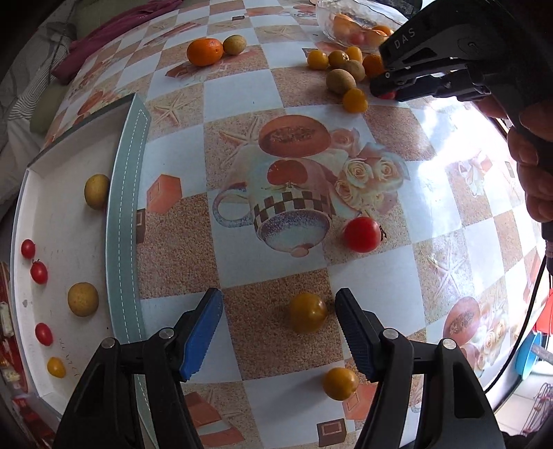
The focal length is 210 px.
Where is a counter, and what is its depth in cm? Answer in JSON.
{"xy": [242, 90], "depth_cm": 15.6}
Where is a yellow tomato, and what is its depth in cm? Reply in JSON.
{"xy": [308, 313], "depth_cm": 10.5}
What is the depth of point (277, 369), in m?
0.113
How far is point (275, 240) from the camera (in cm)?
13.0
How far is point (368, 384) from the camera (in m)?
0.109
